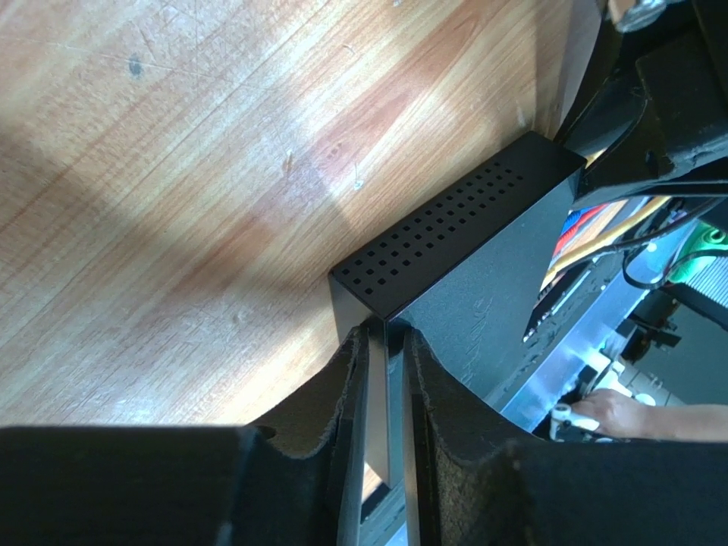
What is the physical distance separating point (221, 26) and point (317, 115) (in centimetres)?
2.9

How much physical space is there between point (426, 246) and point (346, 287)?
0.028m

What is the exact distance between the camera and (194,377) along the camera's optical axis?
13.1cm

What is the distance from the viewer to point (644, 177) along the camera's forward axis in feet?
0.509

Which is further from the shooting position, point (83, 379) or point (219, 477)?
point (83, 379)

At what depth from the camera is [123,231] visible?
0.092 meters

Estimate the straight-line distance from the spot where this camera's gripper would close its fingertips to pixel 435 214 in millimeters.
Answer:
43

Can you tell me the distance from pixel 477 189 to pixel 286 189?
0.074m

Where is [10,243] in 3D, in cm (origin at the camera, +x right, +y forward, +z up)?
(-5.6, 8.0, 0.5)

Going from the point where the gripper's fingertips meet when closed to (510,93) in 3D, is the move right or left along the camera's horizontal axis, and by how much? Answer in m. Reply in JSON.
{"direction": "right", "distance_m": 0.041}

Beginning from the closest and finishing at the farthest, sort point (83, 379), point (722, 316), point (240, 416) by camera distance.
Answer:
point (83, 379), point (240, 416), point (722, 316)

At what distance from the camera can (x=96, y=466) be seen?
0.106 ft

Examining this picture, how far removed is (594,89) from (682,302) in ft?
16.039

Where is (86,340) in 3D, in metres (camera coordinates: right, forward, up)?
(-0.055, 0.100, -0.014)

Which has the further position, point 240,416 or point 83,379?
point 240,416

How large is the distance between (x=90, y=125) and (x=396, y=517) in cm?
42.7

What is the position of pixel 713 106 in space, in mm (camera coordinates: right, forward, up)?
(85, 114, 40)

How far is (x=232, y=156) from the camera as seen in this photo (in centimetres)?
9.9

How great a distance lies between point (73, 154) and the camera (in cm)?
7.9

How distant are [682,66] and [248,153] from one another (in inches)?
4.24

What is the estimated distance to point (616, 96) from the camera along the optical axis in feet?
0.502

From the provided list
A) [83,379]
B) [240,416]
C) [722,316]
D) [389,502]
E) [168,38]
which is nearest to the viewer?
[168,38]

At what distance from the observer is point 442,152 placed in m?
0.150

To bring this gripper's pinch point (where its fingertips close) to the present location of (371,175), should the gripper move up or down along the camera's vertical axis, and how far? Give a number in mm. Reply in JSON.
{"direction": "up", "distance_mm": 47}

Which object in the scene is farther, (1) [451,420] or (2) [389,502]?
(2) [389,502]

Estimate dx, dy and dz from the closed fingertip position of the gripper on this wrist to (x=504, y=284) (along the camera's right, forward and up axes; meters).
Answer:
(0.046, 0.032, 0.016)

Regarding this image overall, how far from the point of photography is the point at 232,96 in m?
0.091
